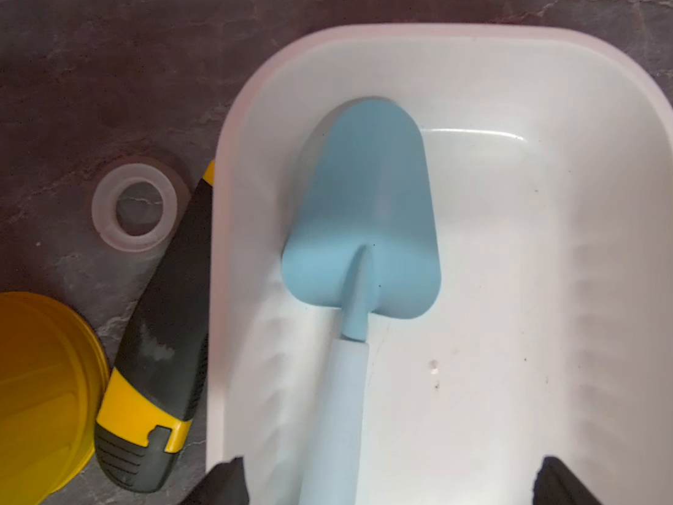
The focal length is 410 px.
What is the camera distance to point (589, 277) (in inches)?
7.24

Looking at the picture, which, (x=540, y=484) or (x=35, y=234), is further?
(x=35, y=234)

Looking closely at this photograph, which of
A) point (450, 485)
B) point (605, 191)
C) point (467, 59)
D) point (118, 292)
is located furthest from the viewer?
point (118, 292)

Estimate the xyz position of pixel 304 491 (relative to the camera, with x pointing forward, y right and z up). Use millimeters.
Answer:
(175, -12, -92)

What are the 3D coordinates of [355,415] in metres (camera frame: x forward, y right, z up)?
(0.177, 0.009, -0.065)

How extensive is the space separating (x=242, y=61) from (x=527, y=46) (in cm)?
13.9

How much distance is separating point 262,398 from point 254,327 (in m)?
0.030

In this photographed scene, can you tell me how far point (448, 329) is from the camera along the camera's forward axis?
195mm

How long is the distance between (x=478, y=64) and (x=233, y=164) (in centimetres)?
9.9

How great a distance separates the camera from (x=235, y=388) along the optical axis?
0.516 feet

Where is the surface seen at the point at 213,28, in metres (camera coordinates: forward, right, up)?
(0.218, -0.061, 0.107)

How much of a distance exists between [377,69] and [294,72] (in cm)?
3.3

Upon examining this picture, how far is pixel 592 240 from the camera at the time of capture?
0.183 metres

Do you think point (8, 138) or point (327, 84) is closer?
point (327, 84)

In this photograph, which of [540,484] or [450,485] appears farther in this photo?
[450,485]

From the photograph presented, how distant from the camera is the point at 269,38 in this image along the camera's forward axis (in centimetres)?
21.5

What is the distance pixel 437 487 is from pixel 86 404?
162 mm

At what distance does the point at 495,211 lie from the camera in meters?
0.194

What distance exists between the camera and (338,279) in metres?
0.178

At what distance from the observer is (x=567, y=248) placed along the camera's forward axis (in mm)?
188

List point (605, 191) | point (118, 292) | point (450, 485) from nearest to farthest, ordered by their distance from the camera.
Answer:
point (605, 191)
point (450, 485)
point (118, 292)

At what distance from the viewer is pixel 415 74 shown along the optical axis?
0.533 ft

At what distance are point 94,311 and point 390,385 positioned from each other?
147 mm
